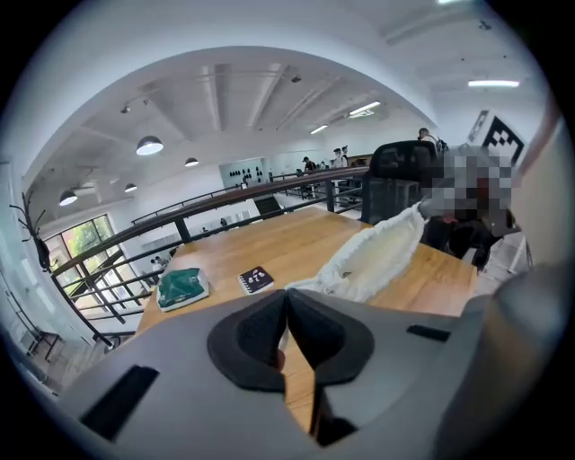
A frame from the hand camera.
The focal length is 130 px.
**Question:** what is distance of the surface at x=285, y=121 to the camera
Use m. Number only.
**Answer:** 5.189

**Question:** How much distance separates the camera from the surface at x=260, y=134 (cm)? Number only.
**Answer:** 579.2

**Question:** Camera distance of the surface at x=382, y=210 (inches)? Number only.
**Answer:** 24.3

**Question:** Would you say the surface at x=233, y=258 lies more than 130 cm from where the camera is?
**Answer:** no

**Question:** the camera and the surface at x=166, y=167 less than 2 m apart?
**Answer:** no

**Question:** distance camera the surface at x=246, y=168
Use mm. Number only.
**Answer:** 6315

